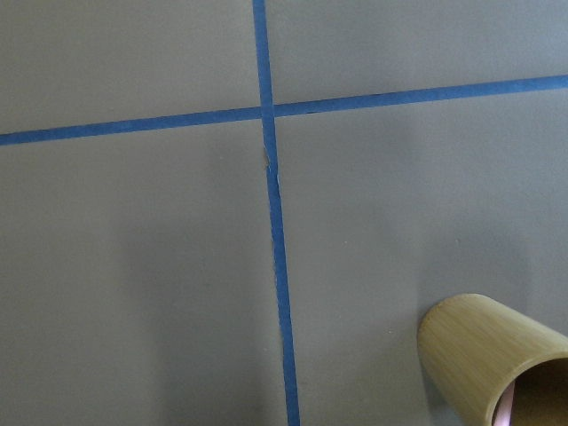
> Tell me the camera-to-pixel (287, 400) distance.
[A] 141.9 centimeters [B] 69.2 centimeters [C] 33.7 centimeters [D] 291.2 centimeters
C
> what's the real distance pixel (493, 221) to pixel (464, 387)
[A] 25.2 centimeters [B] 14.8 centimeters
B
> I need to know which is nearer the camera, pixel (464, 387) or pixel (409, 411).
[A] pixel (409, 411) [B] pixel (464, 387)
B
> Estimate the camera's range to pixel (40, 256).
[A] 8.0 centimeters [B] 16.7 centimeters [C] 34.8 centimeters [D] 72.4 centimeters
C
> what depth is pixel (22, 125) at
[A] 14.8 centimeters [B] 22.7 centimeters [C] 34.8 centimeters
C
